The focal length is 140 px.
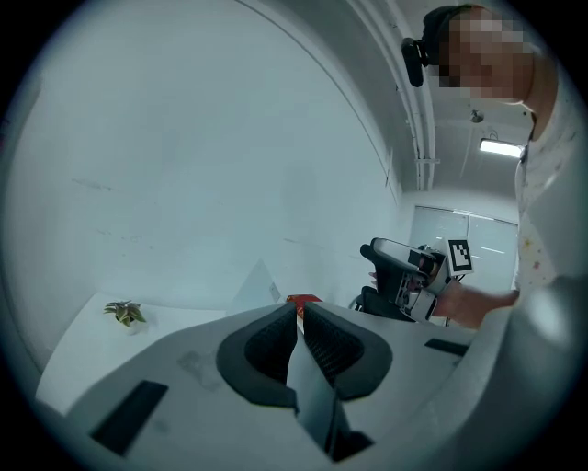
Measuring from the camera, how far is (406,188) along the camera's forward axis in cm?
241.2

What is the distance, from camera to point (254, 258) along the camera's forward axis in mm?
535

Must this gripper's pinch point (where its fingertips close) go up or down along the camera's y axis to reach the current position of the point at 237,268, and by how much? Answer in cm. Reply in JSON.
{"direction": "down", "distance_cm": 7.7}

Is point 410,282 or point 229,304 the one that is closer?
point 410,282

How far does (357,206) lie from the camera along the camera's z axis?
1.06m

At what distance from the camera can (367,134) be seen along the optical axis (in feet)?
3.33

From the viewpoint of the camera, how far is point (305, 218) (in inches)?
27.05

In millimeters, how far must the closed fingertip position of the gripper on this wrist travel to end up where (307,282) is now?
719

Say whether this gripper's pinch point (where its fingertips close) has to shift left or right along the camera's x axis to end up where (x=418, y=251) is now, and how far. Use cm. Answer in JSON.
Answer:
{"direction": "right", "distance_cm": 18.0}

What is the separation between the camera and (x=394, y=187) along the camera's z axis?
187.0 centimetres

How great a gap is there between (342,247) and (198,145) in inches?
39.09

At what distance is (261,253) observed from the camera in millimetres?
554

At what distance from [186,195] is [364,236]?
1.34 meters

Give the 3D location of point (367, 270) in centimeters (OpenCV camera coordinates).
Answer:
(85.0, 44.3, 151.5)

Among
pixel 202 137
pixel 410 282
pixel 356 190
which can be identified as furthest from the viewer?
pixel 356 190

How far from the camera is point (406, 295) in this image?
190mm

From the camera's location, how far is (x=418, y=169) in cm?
176.0

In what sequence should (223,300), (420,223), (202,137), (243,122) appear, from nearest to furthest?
(202,137), (243,122), (223,300), (420,223)

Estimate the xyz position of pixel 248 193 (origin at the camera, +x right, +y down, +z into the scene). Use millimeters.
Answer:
(-169, -144, 474)

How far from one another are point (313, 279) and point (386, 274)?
2.035 ft

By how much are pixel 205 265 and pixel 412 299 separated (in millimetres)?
546

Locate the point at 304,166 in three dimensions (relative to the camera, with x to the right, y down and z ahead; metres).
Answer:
(0.043, -0.322, 0.620)

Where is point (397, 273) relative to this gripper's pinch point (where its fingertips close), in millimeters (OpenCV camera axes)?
(189, 24, 117)

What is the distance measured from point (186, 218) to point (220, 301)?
1.067ft

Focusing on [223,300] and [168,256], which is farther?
[223,300]

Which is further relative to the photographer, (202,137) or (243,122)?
(243,122)

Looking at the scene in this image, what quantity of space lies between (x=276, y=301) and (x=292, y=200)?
0.49 meters
